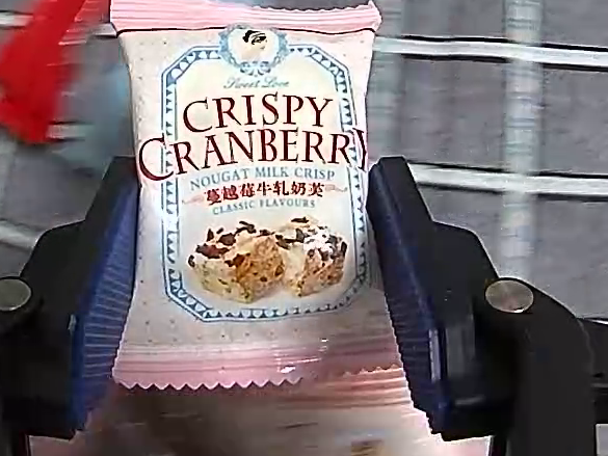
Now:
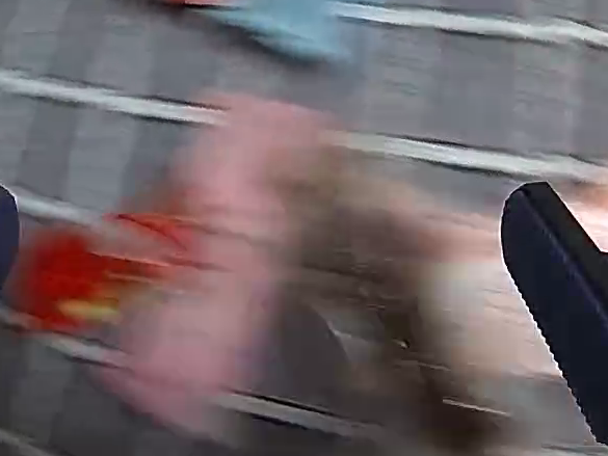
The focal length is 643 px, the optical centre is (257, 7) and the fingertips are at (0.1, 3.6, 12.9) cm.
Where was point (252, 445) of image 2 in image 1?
out of view
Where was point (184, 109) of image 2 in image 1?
[24, 231]
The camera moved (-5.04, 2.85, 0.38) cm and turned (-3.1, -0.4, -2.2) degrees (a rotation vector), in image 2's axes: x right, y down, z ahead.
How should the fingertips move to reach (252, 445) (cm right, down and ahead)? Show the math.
Same point in image 1: out of view, so can't triangulate
Estimated depth ≈ 13.2 cm
Right of the camera ≈ -0.1 cm
Down from the camera ≈ 10.8 cm
From the fingertips = (right, down, depth) - fingertips = (-0.1, 10.8, 13.2) - (0.1, 3.6, 12.9) = (-0.2, 7.2, 0.3) cm
Between the fingers? no
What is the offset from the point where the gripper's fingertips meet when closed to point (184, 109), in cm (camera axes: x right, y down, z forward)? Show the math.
Same point in image 1: (24, 231)
Lens distortion: too large to triangulate
Estimated depth ≈ 17.7 cm
Right of the camera = (x - centre x) × depth / focal length = (184 - 257) × 17.7 / 643 = -2.0 cm
Down from the camera = (y - centre y) × depth / focal length = (109 - 7) × 17.7 / 643 = 2.8 cm
From the fingertips = (right, down, depth) - fingertips = (-2.0, 2.8, 17.7) - (0.1, 3.6, 12.9) = (-2.1, -0.8, 4.8) cm
Between the fingers? no
